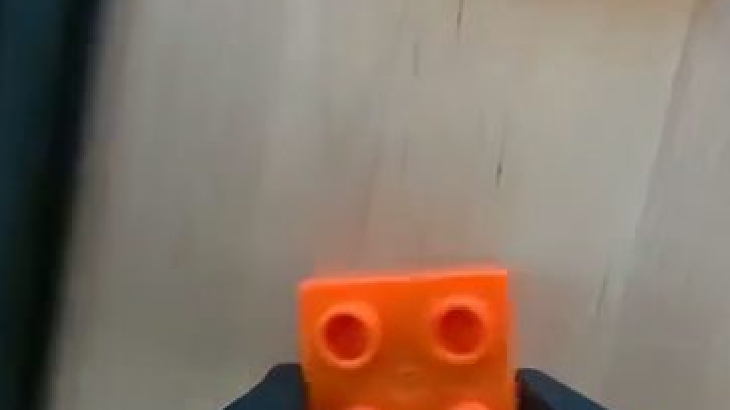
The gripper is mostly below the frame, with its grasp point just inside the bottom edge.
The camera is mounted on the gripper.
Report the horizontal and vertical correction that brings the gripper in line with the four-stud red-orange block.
left: 0.2 cm; up: 1.5 cm
